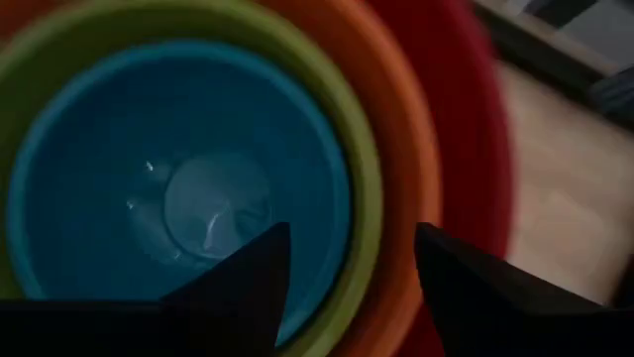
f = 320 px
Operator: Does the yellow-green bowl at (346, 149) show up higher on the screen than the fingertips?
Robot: Yes.
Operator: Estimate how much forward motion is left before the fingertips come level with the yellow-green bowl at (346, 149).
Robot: Along the tool axis, the yellow-green bowl at (346, 149) sits beyond the tool tip by 4.5 cm.
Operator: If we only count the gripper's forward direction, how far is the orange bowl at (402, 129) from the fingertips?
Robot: In the pointing direction, the distance still to close between the jaws and the orange bowl at (402, 129) is 3.6 cm.
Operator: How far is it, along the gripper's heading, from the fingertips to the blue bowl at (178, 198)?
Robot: The approach-axis offset between the TCP and the blue bowl at (178, 198) is 8.0 cm.
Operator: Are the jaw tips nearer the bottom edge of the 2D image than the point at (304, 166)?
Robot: Yes.
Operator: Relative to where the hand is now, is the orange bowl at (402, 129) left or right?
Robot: The side of the gripper that the orange bowl at (402, 129) is on is the right.
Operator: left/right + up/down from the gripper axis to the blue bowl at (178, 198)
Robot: To center the blue bowl at (178, 198) on the tool axis, the gripper moves 9.6 cm left and 2.3 cm down.
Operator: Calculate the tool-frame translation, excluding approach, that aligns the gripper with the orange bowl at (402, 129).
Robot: The in-plane displacement from the gripper axis to the orange bowl at (402, 129) amounts to 2.3 cm right and 2.8 cm up.
